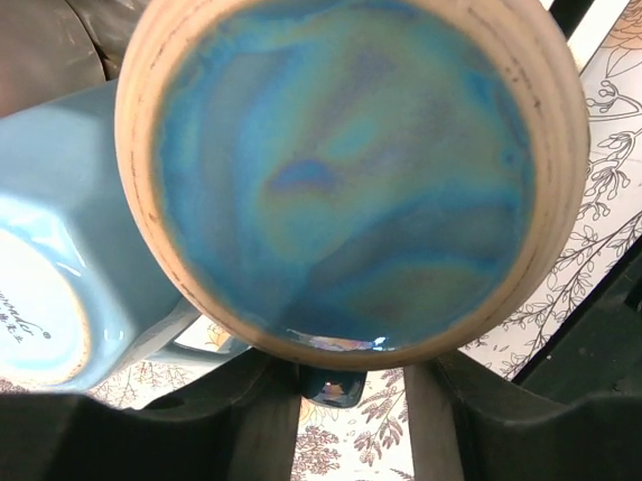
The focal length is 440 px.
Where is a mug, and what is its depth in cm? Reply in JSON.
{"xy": [352, 168], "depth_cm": 7.2}
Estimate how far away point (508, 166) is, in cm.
7.0
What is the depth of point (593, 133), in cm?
17.3
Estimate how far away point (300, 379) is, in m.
0.127
